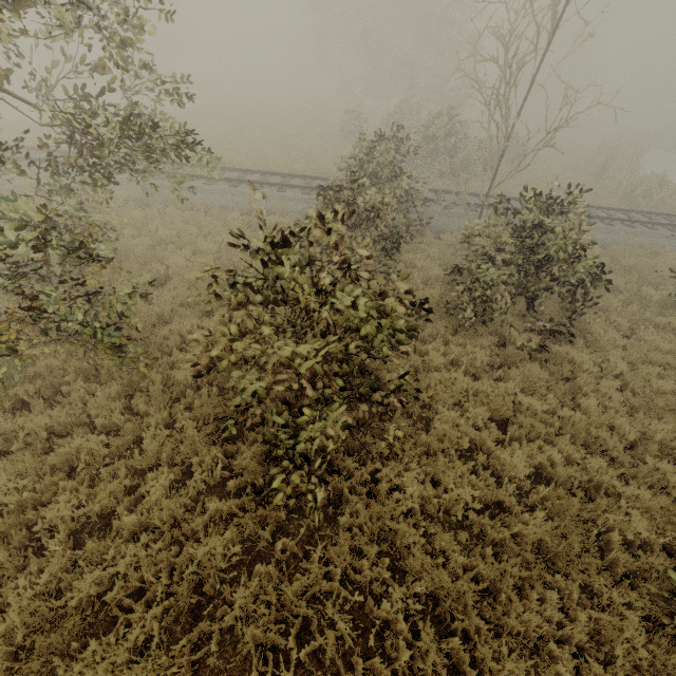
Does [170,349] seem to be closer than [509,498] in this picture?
No

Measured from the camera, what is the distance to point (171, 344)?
23.7ft

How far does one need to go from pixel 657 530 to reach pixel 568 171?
89.7 ft

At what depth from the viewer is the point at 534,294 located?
732cm

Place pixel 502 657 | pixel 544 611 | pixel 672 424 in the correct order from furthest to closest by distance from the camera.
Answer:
pixel 672 424 → pixel 544 611 → pixel 502 657

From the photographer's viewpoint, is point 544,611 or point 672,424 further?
point 672,424

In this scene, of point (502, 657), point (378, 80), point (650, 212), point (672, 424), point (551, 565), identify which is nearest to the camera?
point (502, 657)

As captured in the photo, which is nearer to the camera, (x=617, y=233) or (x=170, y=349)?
(x=170, y=349)

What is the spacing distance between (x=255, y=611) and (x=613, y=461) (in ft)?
21.9

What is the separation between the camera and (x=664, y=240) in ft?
47.8

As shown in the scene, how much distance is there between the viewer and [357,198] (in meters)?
8.28

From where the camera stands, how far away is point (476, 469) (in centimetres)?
596

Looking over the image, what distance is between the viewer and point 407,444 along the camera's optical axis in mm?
5645

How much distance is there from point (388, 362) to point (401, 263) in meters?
6.73

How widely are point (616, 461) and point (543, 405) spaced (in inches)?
62.6

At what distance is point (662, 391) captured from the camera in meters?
7.53

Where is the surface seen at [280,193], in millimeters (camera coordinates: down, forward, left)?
(-5929, 13898, 2367)

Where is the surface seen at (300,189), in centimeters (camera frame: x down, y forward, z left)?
(-629, 1434, 159)

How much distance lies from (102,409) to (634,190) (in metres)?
26.0

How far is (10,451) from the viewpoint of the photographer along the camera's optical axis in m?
5.24

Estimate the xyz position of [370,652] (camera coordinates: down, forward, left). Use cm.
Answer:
(371, 399, -38)

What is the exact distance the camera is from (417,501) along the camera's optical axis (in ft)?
16.9

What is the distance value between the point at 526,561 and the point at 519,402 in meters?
3.34
